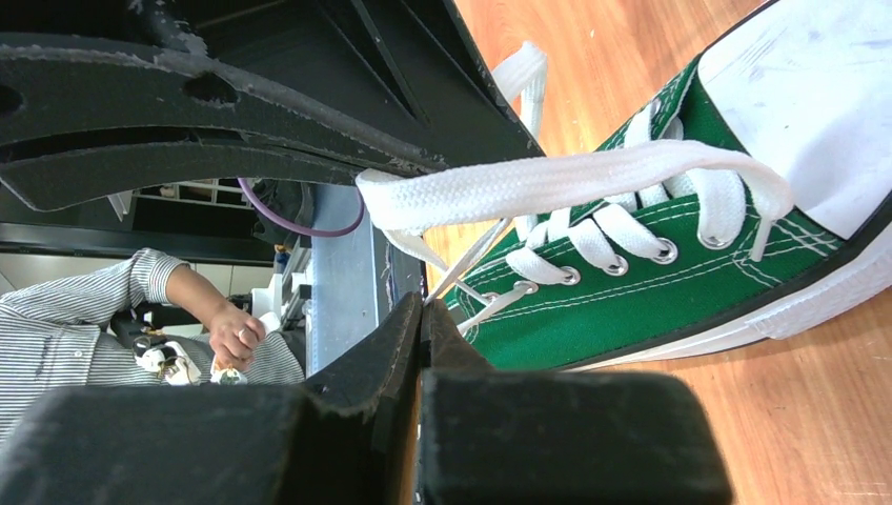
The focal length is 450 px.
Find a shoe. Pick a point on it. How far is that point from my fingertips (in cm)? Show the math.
Where the fingertips would meet: pixel (423, 304), depth ≈ 14.9 cm
Shoe: pixel (710, 241), depth ≈ 13.4 cm
Forward = object depth − fingertip depth = 13.4 − 14.9 = -1.5 cm
Right of the fingertips ≈ 8.6 cm
Down from the fingertips ≈ -2.1 cm
Straight-line distance = √(forward² + right² + down²) = √((-1.5)² + 8.6² + (-2.1)²) = 9.0 cm
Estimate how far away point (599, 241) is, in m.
0.155
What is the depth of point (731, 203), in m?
0.125
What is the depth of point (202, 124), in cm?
9.2
